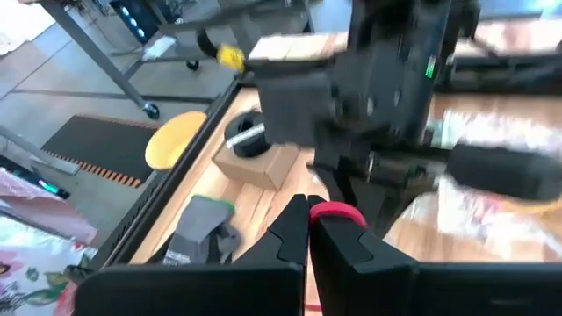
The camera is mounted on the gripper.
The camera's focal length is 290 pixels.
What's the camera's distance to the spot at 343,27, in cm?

213.3

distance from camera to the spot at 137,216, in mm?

463

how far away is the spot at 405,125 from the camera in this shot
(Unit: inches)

6.2

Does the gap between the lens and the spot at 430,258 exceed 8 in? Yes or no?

yes

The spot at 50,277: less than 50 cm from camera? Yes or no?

no

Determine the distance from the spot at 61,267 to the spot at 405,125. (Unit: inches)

52.0

